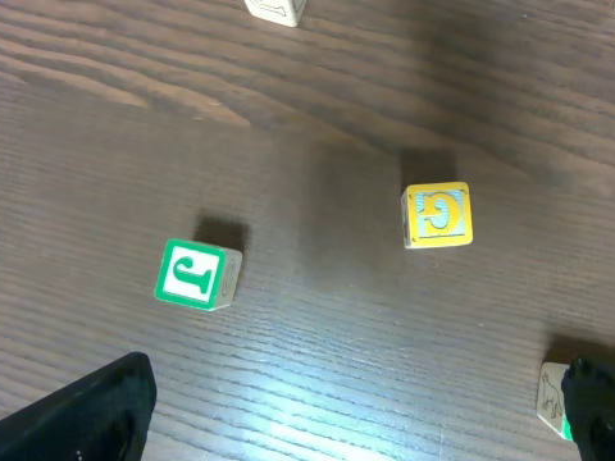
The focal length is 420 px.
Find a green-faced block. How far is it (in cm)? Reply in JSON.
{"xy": [196, 282], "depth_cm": 20.1}
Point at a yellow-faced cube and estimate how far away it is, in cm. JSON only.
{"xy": [436, 206], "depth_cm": 20.2}
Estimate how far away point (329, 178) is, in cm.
23.5
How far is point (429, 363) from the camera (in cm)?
22.6
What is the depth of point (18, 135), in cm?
24.0
